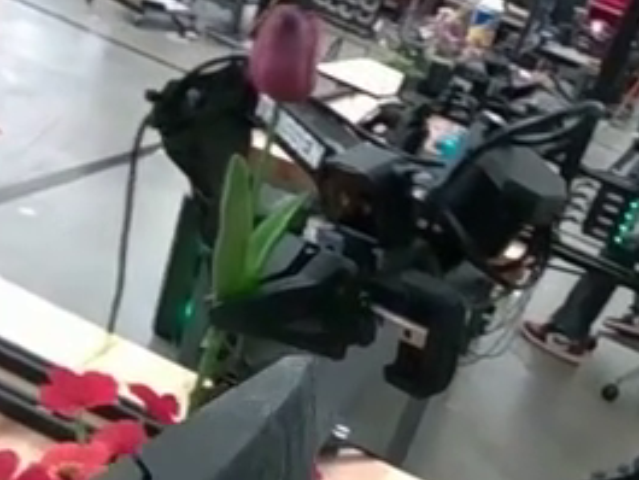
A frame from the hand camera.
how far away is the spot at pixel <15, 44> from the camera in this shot About 4.56 m.
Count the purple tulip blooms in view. There is one purple tulip bloom.
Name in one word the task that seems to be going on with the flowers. Arranging
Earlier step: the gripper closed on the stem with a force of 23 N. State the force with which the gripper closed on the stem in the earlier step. 23 N
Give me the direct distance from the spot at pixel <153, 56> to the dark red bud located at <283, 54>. Best guess: 4.88 m.
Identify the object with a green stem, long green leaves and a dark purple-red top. It is a tulip, probably an artificial one.
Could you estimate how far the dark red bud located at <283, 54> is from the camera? Depth: 0.39 m.
